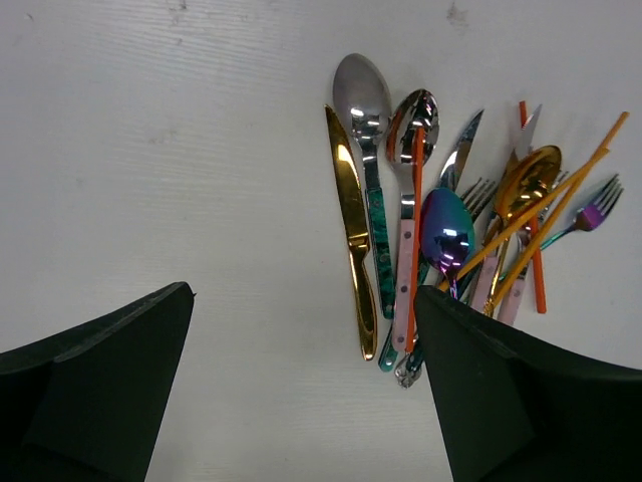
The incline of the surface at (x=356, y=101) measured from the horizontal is 4°.
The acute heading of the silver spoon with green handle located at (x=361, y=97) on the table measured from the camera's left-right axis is 86°.
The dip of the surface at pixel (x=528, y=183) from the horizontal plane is 33°.
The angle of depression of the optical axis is 72°.
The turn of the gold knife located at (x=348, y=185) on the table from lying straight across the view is 81°.
